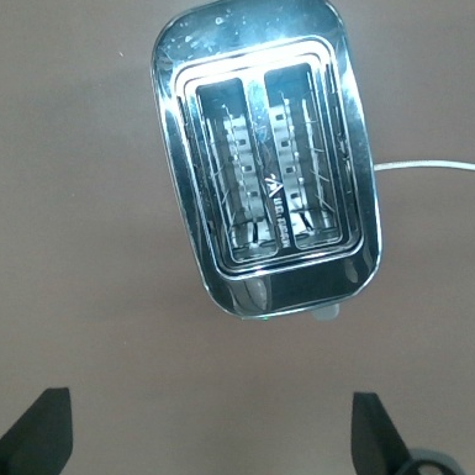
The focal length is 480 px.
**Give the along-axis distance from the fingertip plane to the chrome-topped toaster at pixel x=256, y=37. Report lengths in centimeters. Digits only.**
20.4

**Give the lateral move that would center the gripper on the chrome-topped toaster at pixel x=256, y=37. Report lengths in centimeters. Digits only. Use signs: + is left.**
-1.9

